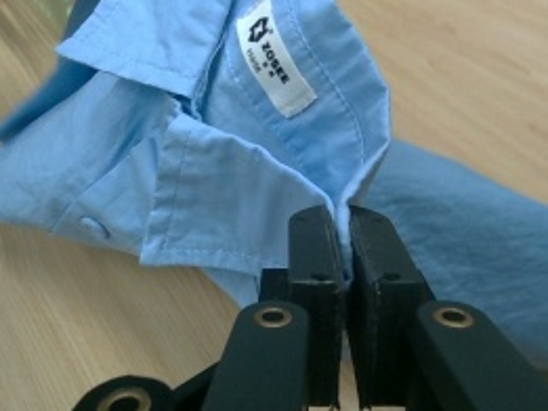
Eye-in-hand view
the surface at (202, 149) camera depth:
13.6 cm
the surface at (51, 380) distance from the surface at (202, 149):
13.8 cm
closer to camera (the surface at (313, 244) vs the surface at (330, 11)):
The surface at (313, 244)
the surface at (410, 303) depth (from camera):
7.4 cm
